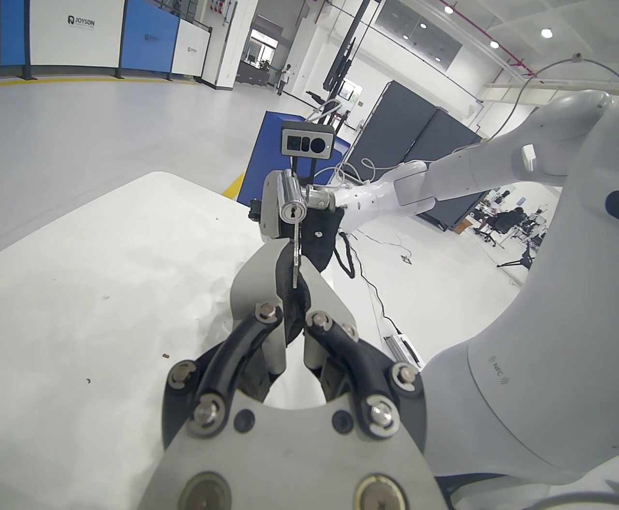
Prompt: How far is pixel (180, 188) from me, looking through this camera?
1: 0.3 m
2: 0.7 m
3: 0.2 m
4: 0.4 m
Response: 2

Prompt: Please tell me the depth of pixel (219, 80) as seen from the camera.
1: 3.4 m
2: 1.7 m
3: 4.9 m
4: 2.4 m
Response: 3

Prompt: What is the true 3D distance from pixel (543, 253) to the lock at (290, 203)?
1: 0.3 m
2: 0.2 m
3: 0.1 m
Response: 1

Prompt: Distance between the key at (295, 251) and pixel (203, 21) please
1: 6.6 m
2: 4.5 m
3: 9.7 m
4: 14.3 m
Response: 1

Prompt: Between pixel (272, 49) and pixel (180, 188), how far is it?
1: 3.6 m
2: 2.5 m
3: 5.2 m
4: 7.4 m
Response: 4

Prompt: From where the camera stands, is the lock at (290, 203) or the key at (295, 251) closer?
1: the key
2: the lock
Response: 1

Prompt: Is the camera more than 2.3 m away from pixel (417, 234)?
1: No
2: Yes
Response: 2

Prompt: Tell me the distance from the viewpoint to pixel (272, 49).
1: 11.2 m
2: 1.6 m
3: 3.0 m
4: 5.8 m
Response: 4

